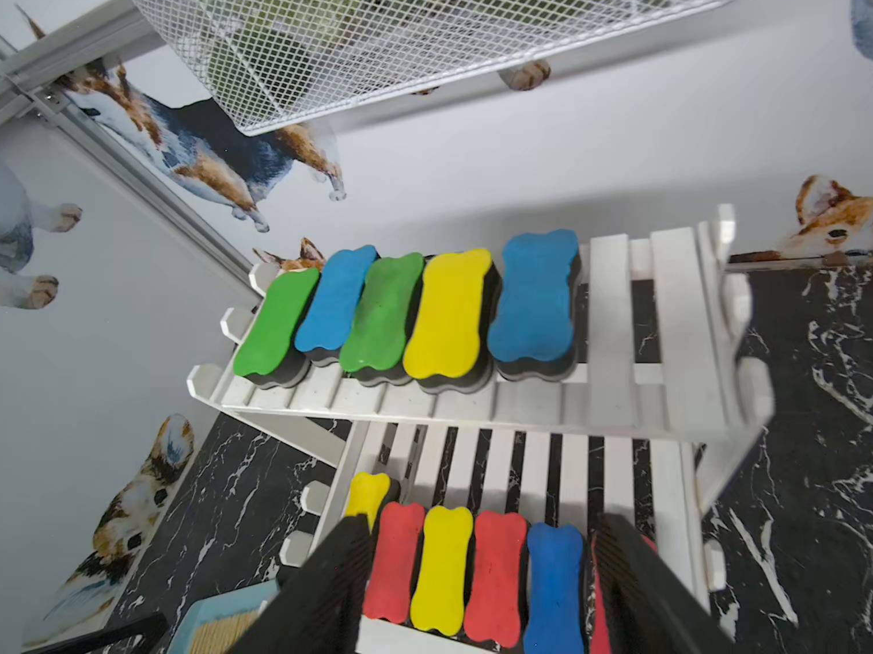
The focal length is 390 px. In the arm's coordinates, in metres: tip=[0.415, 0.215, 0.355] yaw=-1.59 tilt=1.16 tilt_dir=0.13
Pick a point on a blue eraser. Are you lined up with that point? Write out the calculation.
Blue eraser: pixel (555, 545)
Spot straight below the gripper: (606, 615)
Offset right in the image ≈ -0.015 m
Offset up in the image ≈ 0.028 m
Image right, in the arm's axes = (cos(yaw), sin(yaw)) = (cos(-1.59), sin(-1.59)) = (-0.019, -1.000)
Image up, in the arm's axes = (-sin(yaw), cos(yaw)) = (1.000, -0.019)
Move = offset right × image right + offset up × image up = -0.015 × (-0.019, -1.000) + 0.028 × (1.000, -0.019) = (0.028, 0.014) m
Goal = tip + move = (0.415, 0.215) + (0.028, 0.014) = (0.443, 0.229) m
Distance to move = √(0.028² + 0.014²) = 0.031 m
Lined up (within 0.02 m)? 0.031 ≥ 0.02, so no
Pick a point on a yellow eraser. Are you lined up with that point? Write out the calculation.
Yellow eraser: pixel (437, 612)
Spot straight below the gripper: (606, 615)
Offset right in the image ≈ -0.097 m
Offset up in the image ≈ -0.004 m
Image right, in the arm's axes = (cos(yaw), sin(yaw)) = (cos(-1.59), sin(-1.59)) = (-0.019, -1.000)
Image up, in the arm's axes = (-sin(yaw), cos(yaw)) = (1.000, -0.019)
Move = offset right × image right + offset up × image up = -0.097 × (-0.019, -1.000) + (-0.004) × (1.000, -0.019) = (-0.002, 0.097) m
Goal = tip + move = (0.415, 0.215) + (-0.002, 0.097) = (0.413, 0.312) m
Distance to move = √((-0.002)² + 0.097²) = 0.097 m
Lined up (within 0.02 m)? 0.097 ≥ 0.02, so no
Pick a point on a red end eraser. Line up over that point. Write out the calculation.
Red end eraser: pixel (387, 602)
Spot straight below the gripper: (606, 615)
Offset right in the image ≈ -0.135 m
Offset up in the image ≈ 0.001 m
Image right, in the arm's axes = (cos(yaw), sin(yaw)) = (cos(-1.59), sin(-1.59)) = (-0.019, -1.000)
Image up, in the arm's axes = (-sin(yaw), cos(yaw)) = (1.000, -0.019)
Move = offset right × image right + offset up × image up = -0.135 × (-0.019, -1.000) + 0.001 × (1.000, -0.019) = (0.004, 0.135) m
Goal = tip + move = (0.415, 0.215) + (0.004, 0.135) = (0.419, 0.350) m
Distance to move = √(0.004² + 0.135²) = 0.135 m
Lined up to begin with (within 0.02 m)? 0.135 ≥ 0.02, so no
